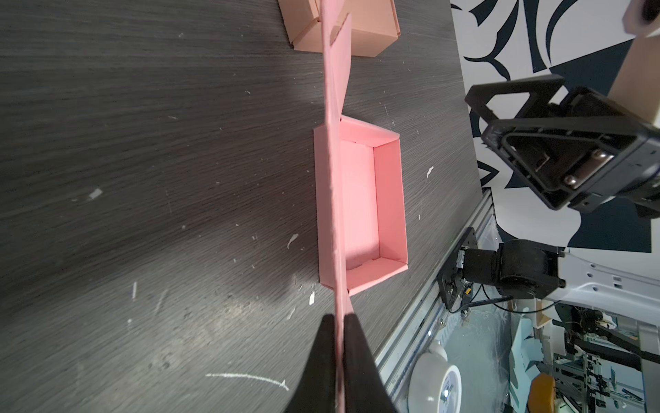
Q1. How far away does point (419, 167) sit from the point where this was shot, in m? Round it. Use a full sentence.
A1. Point (419, 167) sits 0.40 meters from the camera.

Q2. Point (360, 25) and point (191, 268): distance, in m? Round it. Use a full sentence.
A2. The Euclidean distance from point (360, 25) to point (191, 268) measures 0.26 meters.

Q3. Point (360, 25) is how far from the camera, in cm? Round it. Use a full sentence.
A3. In camera coordinates, point (360, 25) has a depth of 24 centimeters.

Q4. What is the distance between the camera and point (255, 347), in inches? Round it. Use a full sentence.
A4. The z-distance from the camera to point (255, 347) is 7 inches.

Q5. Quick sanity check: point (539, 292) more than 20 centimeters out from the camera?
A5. Yes

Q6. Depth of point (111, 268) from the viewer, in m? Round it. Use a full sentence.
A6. The depth of point (111, 268) is 0.13 meters.

